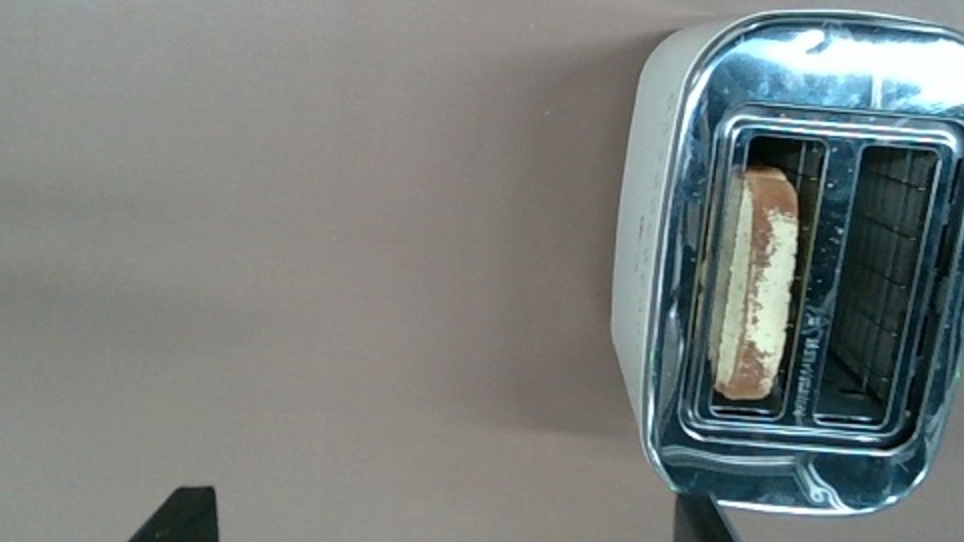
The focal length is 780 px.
What depth would a depth sensor at the camera report for the bread near column 761, row 225? (in centimeters) Just the number.
32.4
How far from the camera would you say the toaster near column 875, row 109 is? (in centimeters) Just the number.
34.5
Tell me how long the bread near column 761, row 225 is, end to end. (in centimeters) Just the number.
10.3
